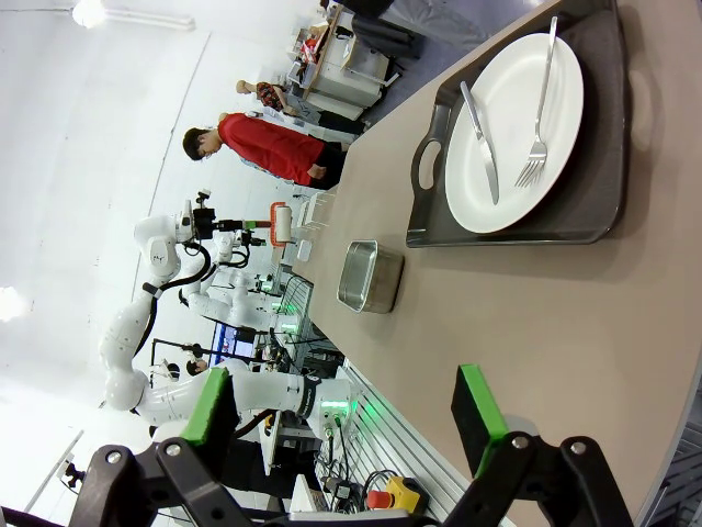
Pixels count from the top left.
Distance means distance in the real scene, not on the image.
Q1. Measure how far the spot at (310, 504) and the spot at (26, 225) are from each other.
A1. 5080mm

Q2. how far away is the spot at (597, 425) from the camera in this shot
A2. 252mm

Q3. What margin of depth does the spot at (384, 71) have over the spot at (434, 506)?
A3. 3279mm

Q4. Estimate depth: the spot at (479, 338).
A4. 431mm

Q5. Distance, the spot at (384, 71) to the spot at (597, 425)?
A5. 4310mm

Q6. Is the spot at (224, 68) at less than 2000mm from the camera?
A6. no

